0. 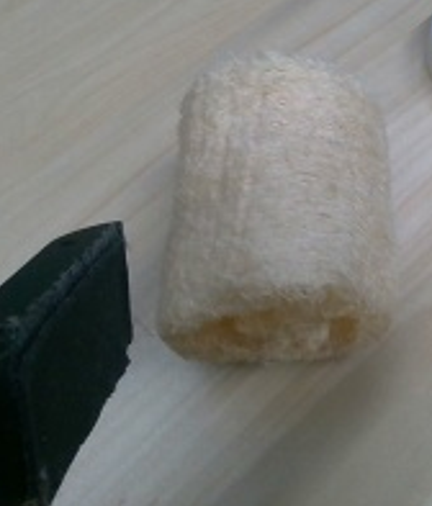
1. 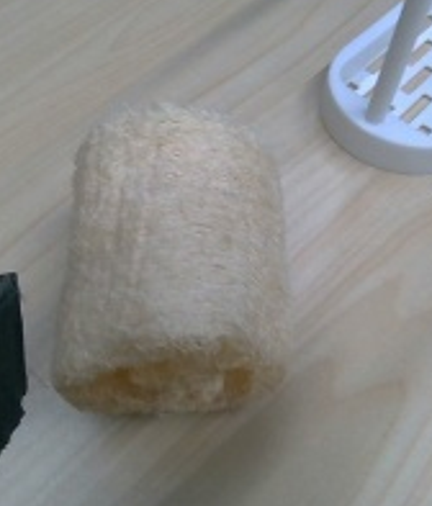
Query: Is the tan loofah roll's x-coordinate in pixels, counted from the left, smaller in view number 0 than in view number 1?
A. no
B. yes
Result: A. no
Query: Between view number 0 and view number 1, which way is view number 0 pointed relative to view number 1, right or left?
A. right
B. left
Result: B. left
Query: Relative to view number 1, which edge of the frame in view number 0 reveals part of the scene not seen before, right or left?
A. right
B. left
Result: B. left
